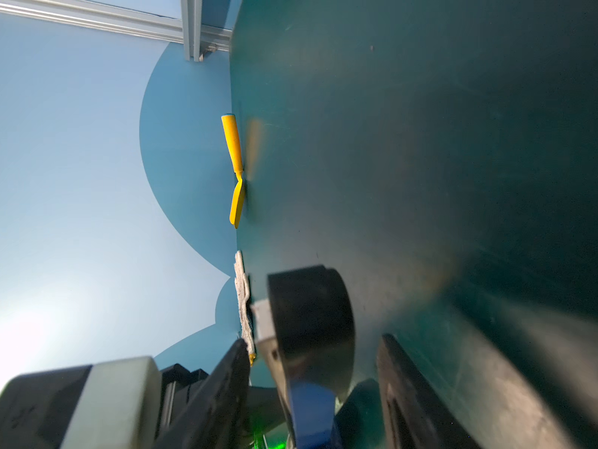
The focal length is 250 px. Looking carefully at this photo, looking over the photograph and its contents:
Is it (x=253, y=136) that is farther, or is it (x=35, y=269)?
(x=35, y=269)

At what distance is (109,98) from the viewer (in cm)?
53.6

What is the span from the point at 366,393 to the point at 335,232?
0.10 meters

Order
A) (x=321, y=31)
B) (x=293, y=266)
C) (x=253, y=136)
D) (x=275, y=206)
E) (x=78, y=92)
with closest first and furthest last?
(x=321, y=31) < (x=293, y=266) < (x=275, y=206) < (x=253, y=136) < (x=78, y=92)

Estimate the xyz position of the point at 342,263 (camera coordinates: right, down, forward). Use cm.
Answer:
(3.0, 2.4, 17.2)

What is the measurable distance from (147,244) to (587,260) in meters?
0.71

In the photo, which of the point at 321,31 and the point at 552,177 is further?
the point at 321,31

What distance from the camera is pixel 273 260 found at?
338mm

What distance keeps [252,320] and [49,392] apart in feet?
1.49

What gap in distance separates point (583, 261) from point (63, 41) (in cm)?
77.1

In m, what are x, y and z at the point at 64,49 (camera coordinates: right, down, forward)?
(-0.466, -0.325, 0.495)

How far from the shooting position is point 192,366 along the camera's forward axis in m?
0.73

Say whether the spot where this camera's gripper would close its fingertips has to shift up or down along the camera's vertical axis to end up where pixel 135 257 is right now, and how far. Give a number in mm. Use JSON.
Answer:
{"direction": "down", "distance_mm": 28}

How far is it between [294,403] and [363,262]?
0.08m

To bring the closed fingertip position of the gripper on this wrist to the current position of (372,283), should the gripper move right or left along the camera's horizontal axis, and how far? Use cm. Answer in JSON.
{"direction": "right", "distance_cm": 3.9}

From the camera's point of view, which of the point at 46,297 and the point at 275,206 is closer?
the point at 275,206

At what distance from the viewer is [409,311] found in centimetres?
12.0

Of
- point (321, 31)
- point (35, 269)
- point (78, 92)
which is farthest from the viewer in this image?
point (35, 269)

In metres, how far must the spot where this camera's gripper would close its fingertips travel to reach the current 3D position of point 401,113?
0.10

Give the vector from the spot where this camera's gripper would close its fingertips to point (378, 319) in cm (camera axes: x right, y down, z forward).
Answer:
(4.2, 0.5, 4.4)

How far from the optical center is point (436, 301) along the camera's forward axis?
105mm

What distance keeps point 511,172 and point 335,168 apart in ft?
0.35

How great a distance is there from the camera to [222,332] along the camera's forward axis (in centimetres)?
74.3

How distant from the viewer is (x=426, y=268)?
107 mm

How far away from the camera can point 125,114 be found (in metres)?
0.55

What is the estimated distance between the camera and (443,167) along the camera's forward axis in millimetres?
94

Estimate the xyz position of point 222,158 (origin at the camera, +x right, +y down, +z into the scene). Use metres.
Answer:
(-0.194, -0.160, 0.637)
